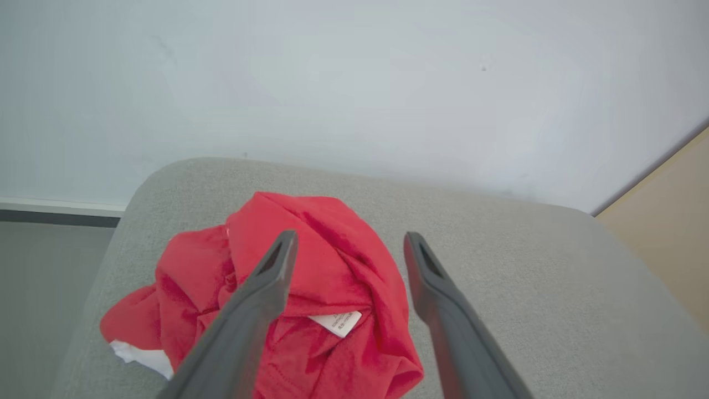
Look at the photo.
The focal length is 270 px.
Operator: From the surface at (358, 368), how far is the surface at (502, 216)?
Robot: Just about 428 mm.
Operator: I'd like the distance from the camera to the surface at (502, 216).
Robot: It's about 485 mm away.
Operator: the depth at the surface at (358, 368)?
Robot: Estimated at 158 mm.
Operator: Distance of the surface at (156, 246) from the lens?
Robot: Its depth is about 278 mm.
